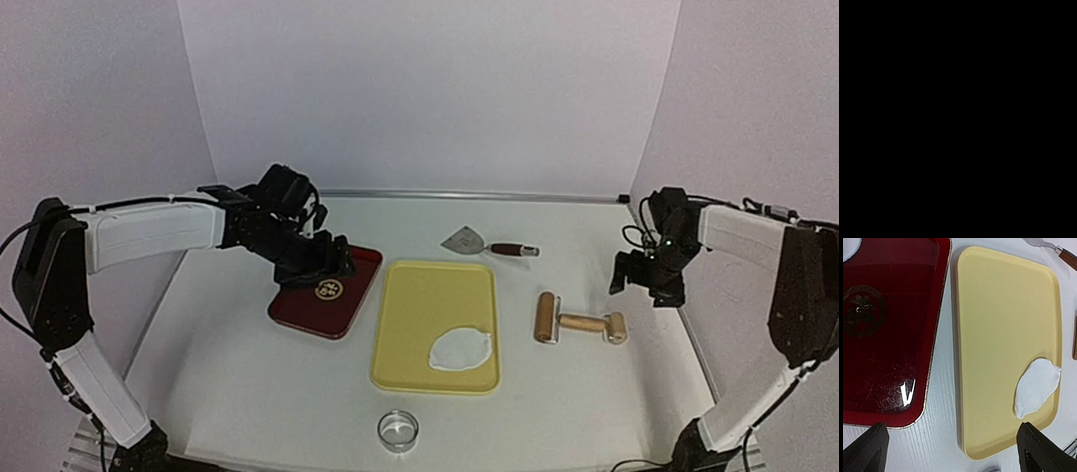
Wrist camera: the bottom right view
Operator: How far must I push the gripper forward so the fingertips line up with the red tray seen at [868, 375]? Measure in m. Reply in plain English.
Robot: Only counting the approach direction, the red tray seen at [868, 375] is forward of the fingertip plane by 0.085 metres.
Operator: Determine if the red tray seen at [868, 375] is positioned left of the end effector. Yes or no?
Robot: Yes
